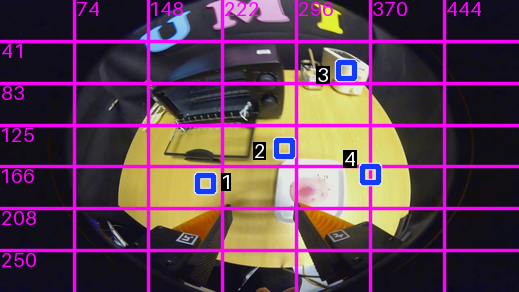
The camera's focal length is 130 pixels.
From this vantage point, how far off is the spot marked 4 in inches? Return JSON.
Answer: {"answer_in": 9.8}
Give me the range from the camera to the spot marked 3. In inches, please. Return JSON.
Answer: {"answer_in": 11.4}
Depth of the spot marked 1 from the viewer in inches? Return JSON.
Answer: {"answer_in": 11.8}
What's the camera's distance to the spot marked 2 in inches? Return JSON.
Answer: {"answer_in": 12.8}
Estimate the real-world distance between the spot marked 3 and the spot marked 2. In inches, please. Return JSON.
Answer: {"answer_in": 14.9}
